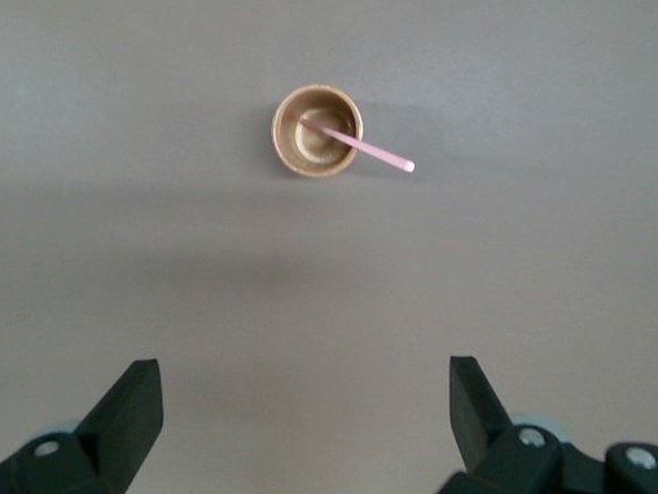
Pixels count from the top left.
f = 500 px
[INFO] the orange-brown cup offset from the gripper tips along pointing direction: 36.4 cm
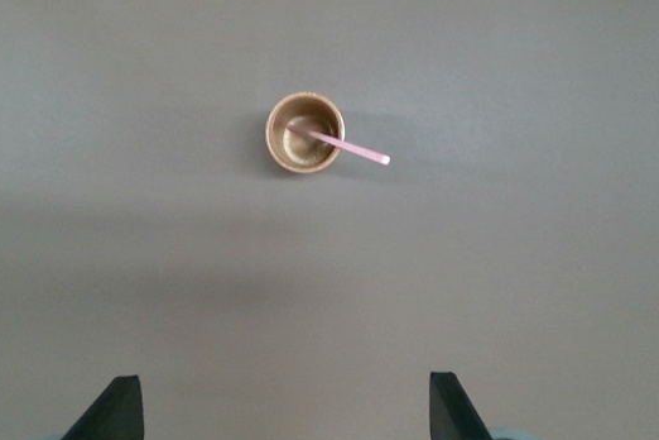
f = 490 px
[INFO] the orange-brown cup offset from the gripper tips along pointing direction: 42.6 cm
